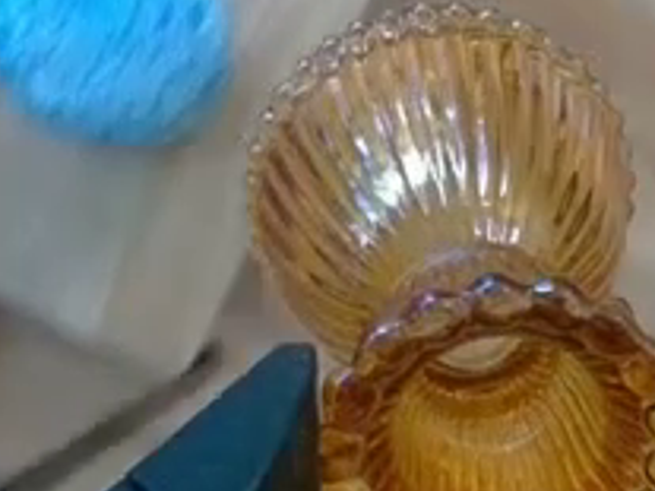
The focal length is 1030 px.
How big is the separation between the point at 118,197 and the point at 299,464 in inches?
9.28

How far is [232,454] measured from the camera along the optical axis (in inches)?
3.12

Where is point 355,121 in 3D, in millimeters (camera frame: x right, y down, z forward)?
(5, -19, 159)

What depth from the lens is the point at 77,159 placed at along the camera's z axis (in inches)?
12.37

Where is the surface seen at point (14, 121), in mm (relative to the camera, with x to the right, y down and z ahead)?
(-94, -38, 316)

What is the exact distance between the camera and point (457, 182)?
0.483ft

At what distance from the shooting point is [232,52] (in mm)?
309

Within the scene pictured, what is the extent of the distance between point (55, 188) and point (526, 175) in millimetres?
201

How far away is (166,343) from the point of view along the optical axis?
0.312 metres

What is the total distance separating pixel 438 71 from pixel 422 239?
0.030 metres

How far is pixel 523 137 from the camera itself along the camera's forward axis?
0.150 meters

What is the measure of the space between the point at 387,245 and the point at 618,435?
5.2 centimetres

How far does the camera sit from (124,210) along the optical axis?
313 mm

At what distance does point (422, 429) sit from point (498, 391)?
11 millimetres

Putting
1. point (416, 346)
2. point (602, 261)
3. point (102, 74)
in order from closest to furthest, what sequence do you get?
1. point (416, 346)
2. point (602, 261)
3. point (102, 74)

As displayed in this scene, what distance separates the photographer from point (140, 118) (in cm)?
27.4

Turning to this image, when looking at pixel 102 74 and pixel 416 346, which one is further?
pixel 102 74

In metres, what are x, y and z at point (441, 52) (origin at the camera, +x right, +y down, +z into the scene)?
(0.018, -0.031, 0.159)

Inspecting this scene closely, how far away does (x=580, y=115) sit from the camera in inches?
6.11

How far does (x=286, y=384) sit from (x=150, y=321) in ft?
0.736

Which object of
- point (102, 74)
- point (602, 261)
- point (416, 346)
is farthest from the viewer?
point (102, 74)
